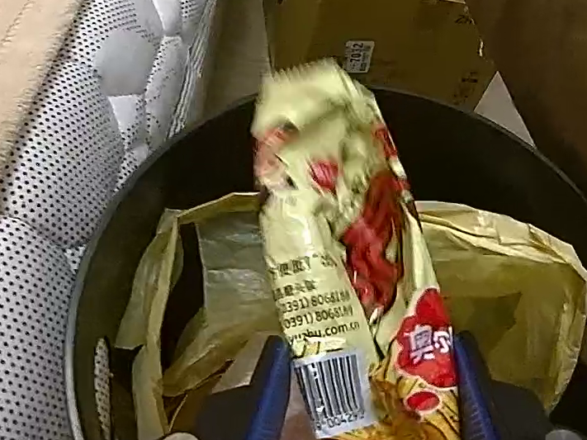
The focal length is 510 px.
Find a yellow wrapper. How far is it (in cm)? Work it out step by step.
Position in the image: (363, 318)
Edges: (289, 344), (441, 298)
Apparent size = √((441 − 289)² + (344 − 298)²) = 159 px
Real size ≈ 3.5 cm
Depth = focal length × real size ÷ apparent size = 510 × 3.5 ÷ 159 = 11.2 cm
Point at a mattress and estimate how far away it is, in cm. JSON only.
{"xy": [125, 82], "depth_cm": 19.0}
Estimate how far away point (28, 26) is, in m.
0.148
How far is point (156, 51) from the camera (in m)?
0.215
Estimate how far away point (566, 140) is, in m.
0.215
